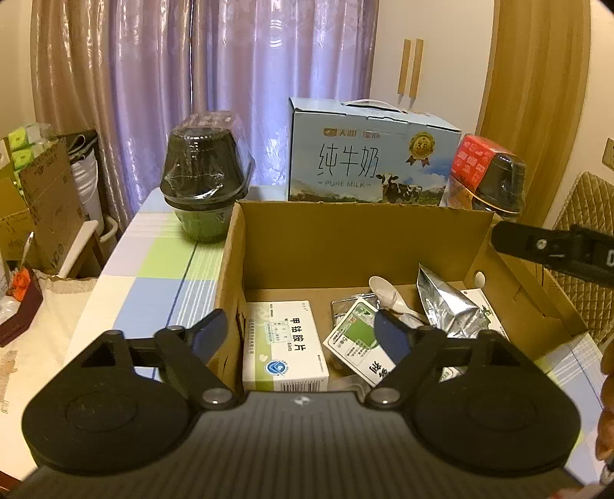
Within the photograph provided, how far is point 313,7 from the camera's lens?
0.960 m

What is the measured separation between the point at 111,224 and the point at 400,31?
5.431 feet

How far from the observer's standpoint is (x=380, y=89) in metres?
1.085

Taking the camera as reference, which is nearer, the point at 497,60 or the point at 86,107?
the point at 497,60

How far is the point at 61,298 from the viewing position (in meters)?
0.607

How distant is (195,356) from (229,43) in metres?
1.353

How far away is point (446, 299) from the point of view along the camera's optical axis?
29.6 centimetres

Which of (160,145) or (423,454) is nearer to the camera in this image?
(423,454)

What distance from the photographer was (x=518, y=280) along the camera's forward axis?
10.66 inches

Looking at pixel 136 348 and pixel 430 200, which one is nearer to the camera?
pixel 136 348

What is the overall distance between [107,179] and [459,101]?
1560 mm

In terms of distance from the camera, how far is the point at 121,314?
0.307 meters

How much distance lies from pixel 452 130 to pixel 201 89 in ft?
3.669

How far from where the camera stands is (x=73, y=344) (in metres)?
0.254

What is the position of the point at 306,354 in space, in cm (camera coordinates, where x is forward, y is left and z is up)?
(23.8, -0.5, -9.8)

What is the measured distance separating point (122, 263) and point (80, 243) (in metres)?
0.826

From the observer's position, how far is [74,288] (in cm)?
64.6

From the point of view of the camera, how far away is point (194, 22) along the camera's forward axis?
2.989ft

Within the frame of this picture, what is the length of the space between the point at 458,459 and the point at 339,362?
256 mm

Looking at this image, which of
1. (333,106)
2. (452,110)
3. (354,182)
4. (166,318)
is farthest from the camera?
(452,110)

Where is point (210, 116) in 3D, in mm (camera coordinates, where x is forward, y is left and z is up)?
(402, 142, 199)

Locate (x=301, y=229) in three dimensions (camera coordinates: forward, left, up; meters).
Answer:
(0.311, -0.001, 0.015)

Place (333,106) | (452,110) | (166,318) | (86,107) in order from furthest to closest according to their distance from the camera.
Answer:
1. (86,107)
2. (452,110)
3. (333,106)
4. (166,318)
